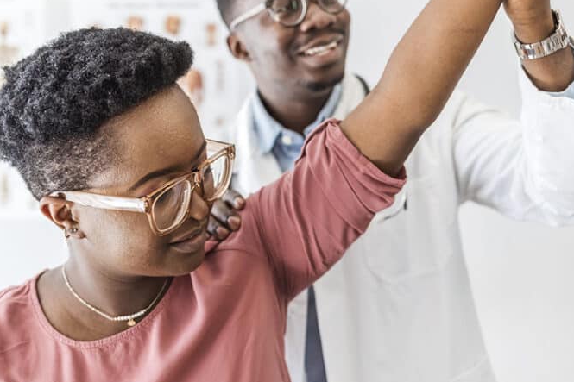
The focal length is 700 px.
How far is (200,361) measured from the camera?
2.83 ft

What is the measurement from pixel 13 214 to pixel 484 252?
1177mm

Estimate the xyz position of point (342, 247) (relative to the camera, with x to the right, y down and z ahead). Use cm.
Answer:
(7, 8, 93)

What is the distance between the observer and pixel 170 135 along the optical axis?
32.0 inches

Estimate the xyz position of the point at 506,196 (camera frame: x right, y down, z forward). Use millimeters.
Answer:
(386, 9, 1251)

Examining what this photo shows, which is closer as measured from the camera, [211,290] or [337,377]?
[211,290]

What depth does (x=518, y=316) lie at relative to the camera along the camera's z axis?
1.76 meters

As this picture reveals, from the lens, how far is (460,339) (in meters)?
1.37

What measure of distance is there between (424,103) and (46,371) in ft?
1.85

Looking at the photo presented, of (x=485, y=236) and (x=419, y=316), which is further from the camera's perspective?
(x=485, y=236)

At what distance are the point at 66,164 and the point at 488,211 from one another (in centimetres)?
117

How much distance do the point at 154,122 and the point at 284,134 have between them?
0.58 m

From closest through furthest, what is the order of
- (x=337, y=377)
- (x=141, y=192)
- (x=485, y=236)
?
1. (x=141, y=192)
2. (x=337, y=377)
3. (x=485, y=236)

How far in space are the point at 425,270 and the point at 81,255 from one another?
684 millimetres

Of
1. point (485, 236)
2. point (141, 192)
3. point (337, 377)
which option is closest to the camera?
point (141, 192)

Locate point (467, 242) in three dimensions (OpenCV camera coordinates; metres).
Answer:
(0.44, 0.13, 1.73)

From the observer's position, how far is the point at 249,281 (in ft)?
3.02

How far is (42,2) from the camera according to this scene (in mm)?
1662

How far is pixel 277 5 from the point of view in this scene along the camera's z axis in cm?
130

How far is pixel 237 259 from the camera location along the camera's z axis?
93 centimetres

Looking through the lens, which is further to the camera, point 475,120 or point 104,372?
point 475,120

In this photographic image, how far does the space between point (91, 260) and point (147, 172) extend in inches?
7.3

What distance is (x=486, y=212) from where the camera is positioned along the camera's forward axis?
172 centimetres
